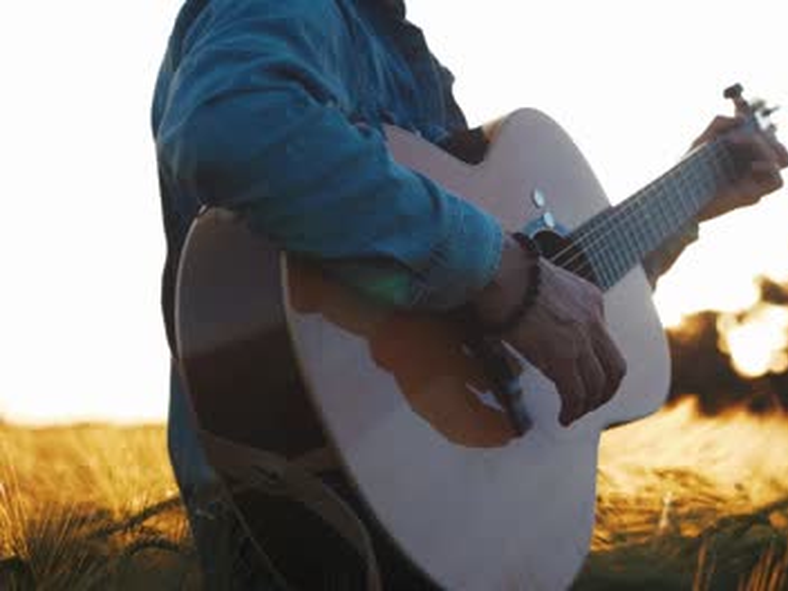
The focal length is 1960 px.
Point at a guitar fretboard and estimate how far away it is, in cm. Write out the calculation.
Location: (650, 216)
Edge pixels: (576, 271), (730, 155)
Apparent size = sqrt((730 - 576)^2 + (271 - 155)^2) = 193 px
Physical size ≈ 30.0 cm
Depth = focal length * physical size / apparent size = 1960 * 30.0 / 193 = 304.7 cm
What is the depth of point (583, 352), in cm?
235.2
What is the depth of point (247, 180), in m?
2.030
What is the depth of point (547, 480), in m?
2.428
